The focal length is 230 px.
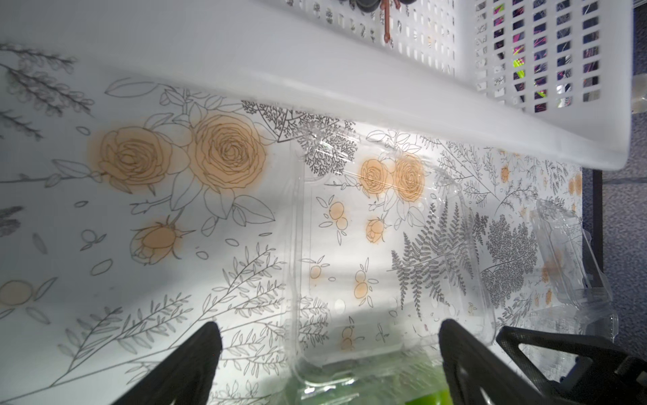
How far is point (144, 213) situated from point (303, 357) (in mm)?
123

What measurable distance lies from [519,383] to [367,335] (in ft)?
0.41

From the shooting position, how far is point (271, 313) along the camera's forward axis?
139 millimetres

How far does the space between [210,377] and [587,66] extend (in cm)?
30.1

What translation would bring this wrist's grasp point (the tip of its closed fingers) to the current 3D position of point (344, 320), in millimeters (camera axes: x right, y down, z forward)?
(12, 30, 70)

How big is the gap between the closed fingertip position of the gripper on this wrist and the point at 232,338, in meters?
0.07

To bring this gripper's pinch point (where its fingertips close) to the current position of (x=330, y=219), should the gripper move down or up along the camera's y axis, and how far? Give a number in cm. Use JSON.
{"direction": "up", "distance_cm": 3.9}

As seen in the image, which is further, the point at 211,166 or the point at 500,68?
the point at 500,68

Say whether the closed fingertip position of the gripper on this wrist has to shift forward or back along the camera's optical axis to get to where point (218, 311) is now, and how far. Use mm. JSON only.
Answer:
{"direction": "forward", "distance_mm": 29}

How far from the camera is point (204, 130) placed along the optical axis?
0.12m

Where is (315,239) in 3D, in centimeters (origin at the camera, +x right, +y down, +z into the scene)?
(-0.8, 2.4, 15.4)

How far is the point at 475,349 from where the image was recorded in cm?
7.5

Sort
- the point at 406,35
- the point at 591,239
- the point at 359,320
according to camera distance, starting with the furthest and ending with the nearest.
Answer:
the point at 591,239, the point at 406,35, the point at 359,320

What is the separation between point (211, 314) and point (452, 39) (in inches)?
11.57

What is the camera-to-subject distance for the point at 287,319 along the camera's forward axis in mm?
144

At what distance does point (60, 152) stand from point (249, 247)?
0.292 ft

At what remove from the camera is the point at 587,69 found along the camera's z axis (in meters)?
0.17

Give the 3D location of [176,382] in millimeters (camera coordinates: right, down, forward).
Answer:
(-46, 52, 69)

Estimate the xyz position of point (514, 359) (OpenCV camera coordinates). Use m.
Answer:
(0.147, 0.116, 0.178)

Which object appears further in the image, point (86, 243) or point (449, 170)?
point (449, 170)

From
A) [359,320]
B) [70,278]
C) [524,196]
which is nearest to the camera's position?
[70,278]

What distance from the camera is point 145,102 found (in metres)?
0.11

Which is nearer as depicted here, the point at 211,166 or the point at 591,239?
the point at 211,166

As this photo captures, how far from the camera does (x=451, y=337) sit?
86 mm

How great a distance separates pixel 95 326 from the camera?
10.0 centimetres

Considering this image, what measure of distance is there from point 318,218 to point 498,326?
27.8 centimetres

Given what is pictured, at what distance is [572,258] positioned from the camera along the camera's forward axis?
1.342ft
